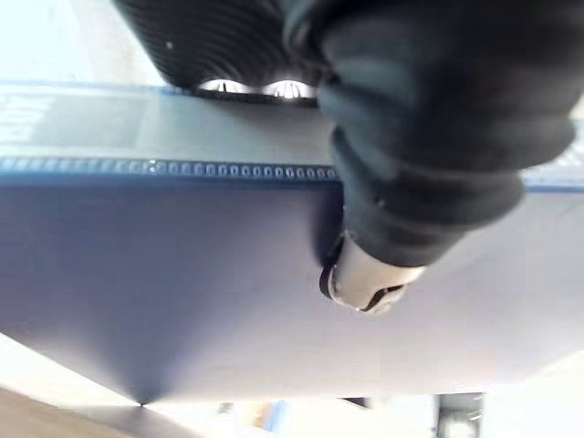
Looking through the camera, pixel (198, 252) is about 8.4 cm away.
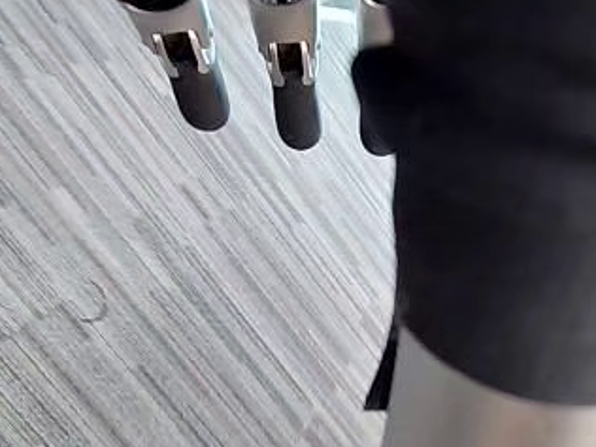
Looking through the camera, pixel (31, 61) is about 118.1 cm away.
